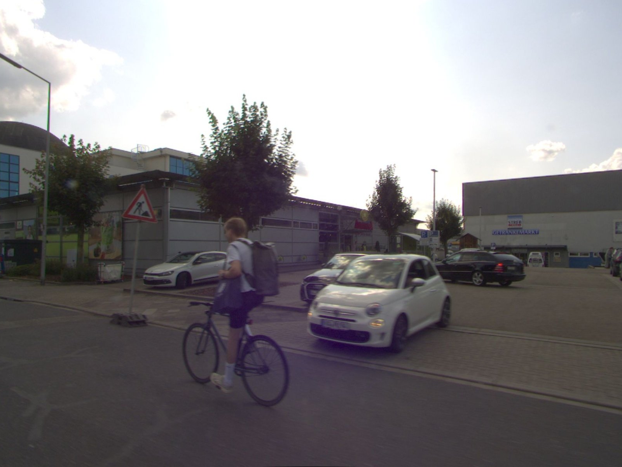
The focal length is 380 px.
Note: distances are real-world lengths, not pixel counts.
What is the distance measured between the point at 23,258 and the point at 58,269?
588 cm

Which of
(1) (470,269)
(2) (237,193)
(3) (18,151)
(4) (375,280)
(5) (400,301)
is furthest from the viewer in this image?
(3) (18,151)

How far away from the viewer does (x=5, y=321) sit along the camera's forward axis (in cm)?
801

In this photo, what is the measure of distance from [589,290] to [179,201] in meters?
19.5

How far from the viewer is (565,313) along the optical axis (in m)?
9.21

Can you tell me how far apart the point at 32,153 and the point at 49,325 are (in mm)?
44539

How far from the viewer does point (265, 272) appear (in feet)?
12.5

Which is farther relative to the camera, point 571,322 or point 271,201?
point 271,201

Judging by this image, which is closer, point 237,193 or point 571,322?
point 571,322

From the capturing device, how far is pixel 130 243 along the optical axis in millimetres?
21831

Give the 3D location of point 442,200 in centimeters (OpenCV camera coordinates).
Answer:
(1412, -340, 4105)

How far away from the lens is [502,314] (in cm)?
916

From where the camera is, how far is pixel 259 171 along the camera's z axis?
1364 cm

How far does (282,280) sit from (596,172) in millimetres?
62555

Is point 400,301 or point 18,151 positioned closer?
point 400,301

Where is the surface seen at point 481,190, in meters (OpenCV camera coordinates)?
(26.48, -6.47, 59.79)

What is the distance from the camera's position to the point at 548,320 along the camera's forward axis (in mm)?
8405

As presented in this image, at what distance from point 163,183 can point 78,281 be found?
6.22 metres

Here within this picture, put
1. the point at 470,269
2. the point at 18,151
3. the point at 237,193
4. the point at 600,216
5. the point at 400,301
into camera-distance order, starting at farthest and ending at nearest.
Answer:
1. the point at 600,216
2. the point at 18,151
3. the point at 470,269
4. the point at 237,193
5. the point at 400,301

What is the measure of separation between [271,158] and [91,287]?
8.73m

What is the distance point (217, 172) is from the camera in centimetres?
1294

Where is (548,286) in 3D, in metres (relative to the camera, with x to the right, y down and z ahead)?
(10.25, 2.20, 16.54)

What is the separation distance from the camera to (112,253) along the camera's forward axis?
22568 millimetres
